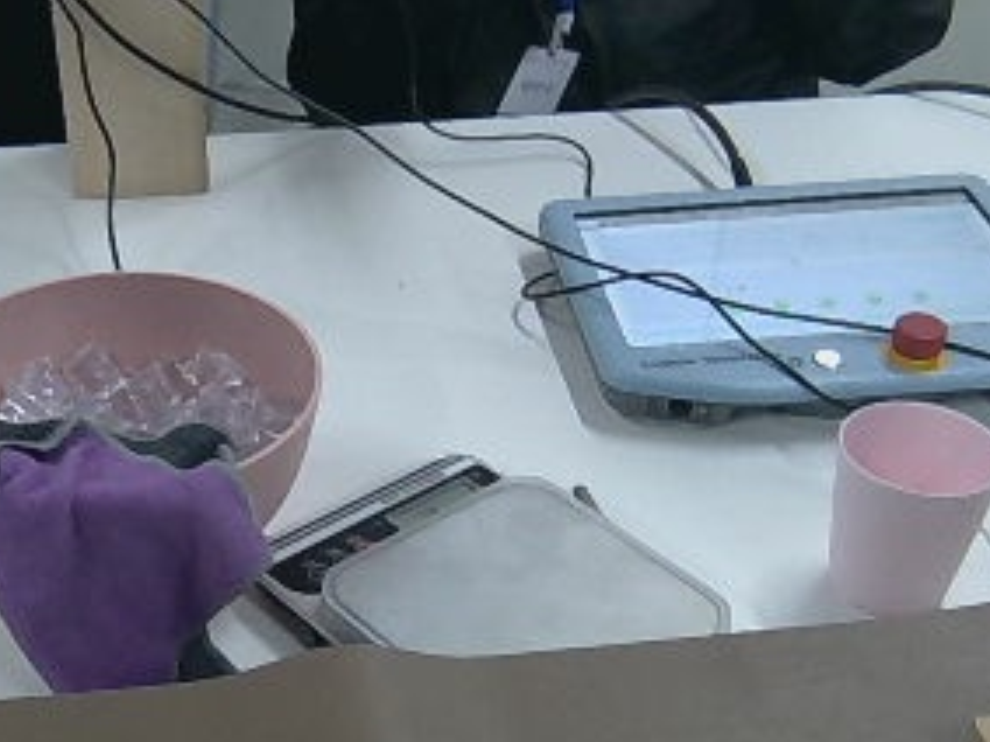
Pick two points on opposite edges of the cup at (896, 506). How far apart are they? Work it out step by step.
Physical size ≈ 6.7 cm
Edges: (833, 501), (986, 515)
Size in the image = sqrt((986 - 833)^2 + (515 - 501)^2) = 154 px
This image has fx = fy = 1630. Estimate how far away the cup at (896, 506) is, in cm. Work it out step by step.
Depth = focal length * physical size / size in the image = 1630 * 6.7 / 154 = 70.9 cm
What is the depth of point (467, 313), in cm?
101.0
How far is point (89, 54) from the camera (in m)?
1.050
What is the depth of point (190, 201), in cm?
112.6
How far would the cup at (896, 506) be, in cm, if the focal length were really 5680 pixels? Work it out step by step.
Depth = focal length * physical size / size in the image = 5680 * 6.7 / 154 = 247.1 cm
